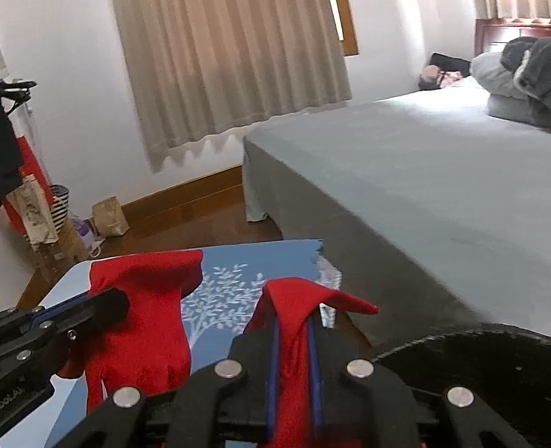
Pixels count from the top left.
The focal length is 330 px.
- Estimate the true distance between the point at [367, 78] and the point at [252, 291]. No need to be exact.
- Roughly 241cm in a straight line.
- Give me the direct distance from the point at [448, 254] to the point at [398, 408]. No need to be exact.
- Approximately 52cm.
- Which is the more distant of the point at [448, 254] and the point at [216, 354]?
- The point at [448, 254], it's more distant.
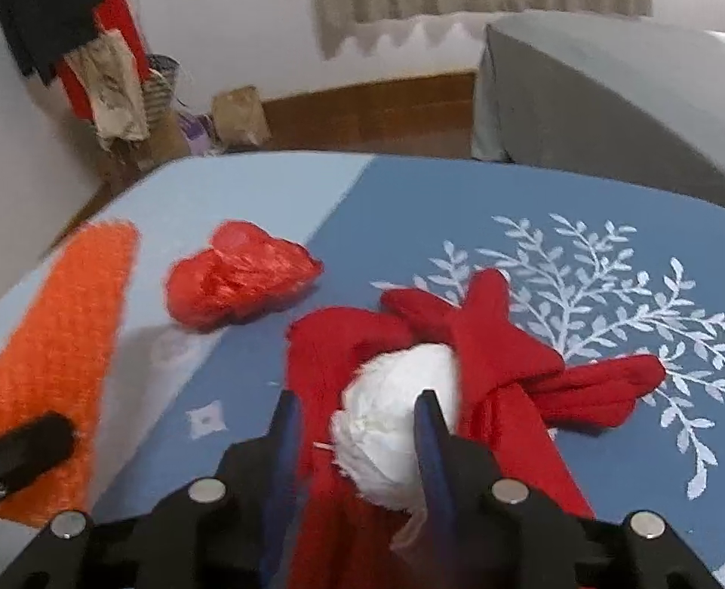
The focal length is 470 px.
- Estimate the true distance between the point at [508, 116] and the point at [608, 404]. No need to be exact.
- Roughly 136cm in a straight line.
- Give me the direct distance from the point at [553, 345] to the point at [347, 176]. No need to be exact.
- Approximately 22cm.
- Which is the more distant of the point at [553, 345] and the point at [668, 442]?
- The point at [553, 345], it's more distant.
